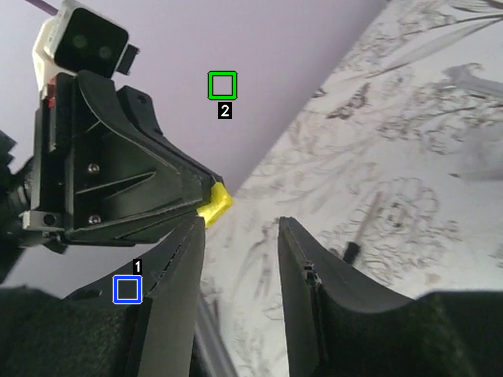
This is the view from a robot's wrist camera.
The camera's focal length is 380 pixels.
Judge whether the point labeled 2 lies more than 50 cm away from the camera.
yes
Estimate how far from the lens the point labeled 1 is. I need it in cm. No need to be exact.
around 8 cm
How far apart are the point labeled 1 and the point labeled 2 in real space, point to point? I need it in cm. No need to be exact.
around 70 cm
